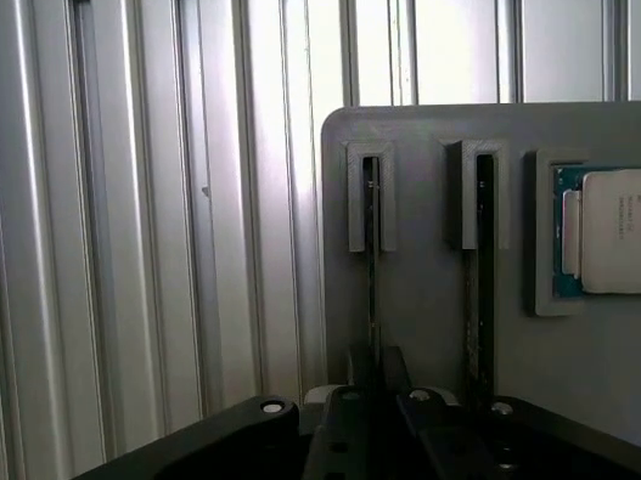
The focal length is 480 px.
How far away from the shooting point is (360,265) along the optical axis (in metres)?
0.18

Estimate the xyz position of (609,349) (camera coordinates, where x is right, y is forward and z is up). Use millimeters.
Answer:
(108, 175, -41)

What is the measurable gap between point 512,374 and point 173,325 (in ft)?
0.43

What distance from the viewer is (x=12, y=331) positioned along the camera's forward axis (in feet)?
0.64

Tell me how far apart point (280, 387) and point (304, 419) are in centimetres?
8.5

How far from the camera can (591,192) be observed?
15.6cm

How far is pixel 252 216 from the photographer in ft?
0.61

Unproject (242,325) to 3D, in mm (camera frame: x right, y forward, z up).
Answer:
(-30, 189, -33)

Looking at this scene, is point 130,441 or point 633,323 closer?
point 633,323

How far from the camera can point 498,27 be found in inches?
6.85

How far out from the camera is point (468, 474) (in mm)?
77

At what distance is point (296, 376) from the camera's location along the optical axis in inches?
7.50

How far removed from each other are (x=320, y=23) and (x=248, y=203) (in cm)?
7.3

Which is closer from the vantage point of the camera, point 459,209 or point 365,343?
point 459,209

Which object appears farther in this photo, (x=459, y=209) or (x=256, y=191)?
(x=256, y=191)

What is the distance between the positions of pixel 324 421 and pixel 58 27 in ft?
0.57

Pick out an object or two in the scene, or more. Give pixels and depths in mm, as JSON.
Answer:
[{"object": "processor chip", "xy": [630, 230], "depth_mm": 157}, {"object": "table", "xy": [133, 232], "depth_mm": 188}, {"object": "ram", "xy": [372, 257], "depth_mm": 159}, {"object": "grey holder", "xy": [423, 305], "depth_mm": 176}]

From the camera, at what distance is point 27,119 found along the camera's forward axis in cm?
18.5
